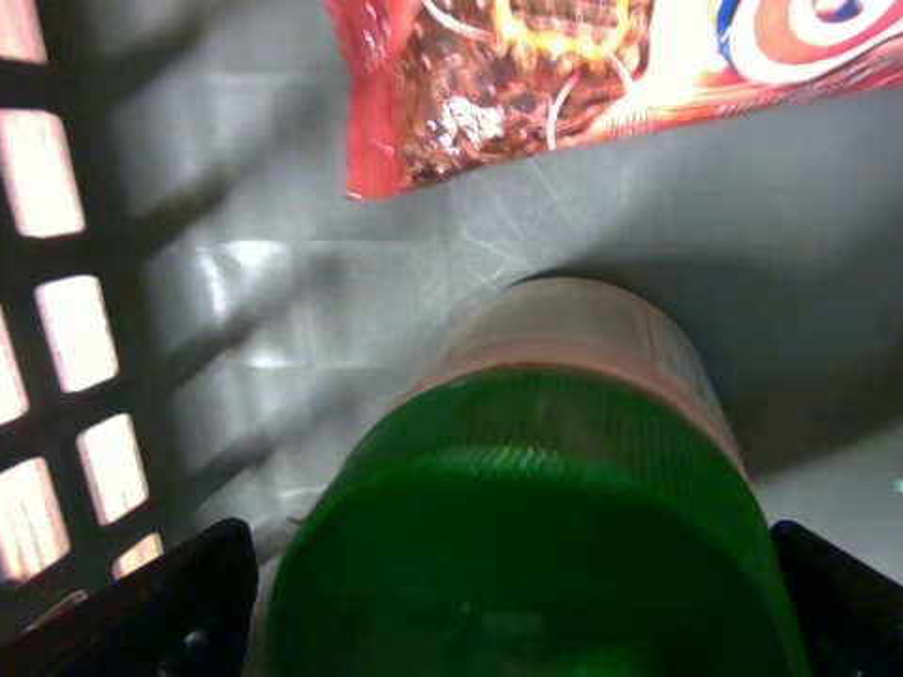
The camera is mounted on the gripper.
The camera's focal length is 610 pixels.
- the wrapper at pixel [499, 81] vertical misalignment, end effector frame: 6.5 cm up.
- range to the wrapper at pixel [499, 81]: 11.8 cm.
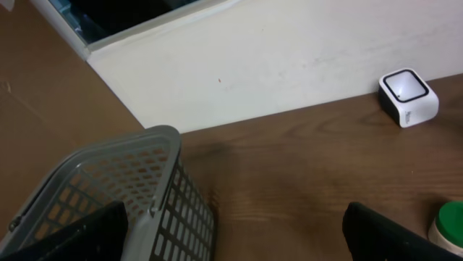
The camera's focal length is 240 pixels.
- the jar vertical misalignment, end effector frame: 20.4 cm down.
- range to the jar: 33.7 cm.
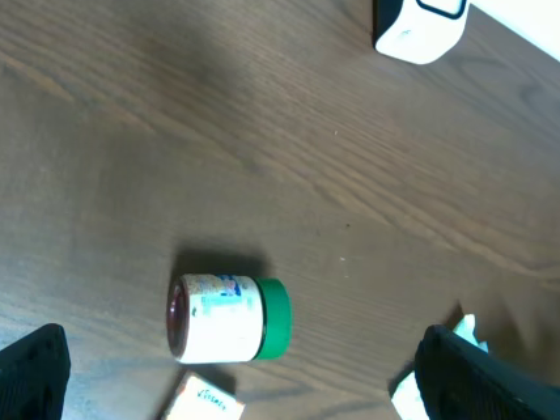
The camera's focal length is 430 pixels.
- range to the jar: 31.0 cm.
